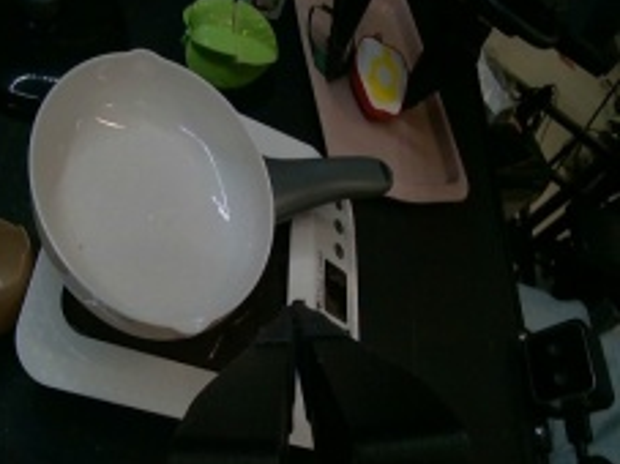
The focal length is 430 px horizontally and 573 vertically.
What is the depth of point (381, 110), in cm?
30.9
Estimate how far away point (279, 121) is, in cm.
28.4
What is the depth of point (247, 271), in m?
0.170
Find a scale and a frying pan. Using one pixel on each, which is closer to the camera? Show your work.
Scale: pixel (312, 260), depth: about 21.9 cm
Frying pan: pixel (154, 203), depth: about 17.3 cm
Comparison: 17.3 < 21.9
Closer to the camera: frying pan
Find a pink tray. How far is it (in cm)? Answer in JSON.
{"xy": [421, 154], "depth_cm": 33.1}
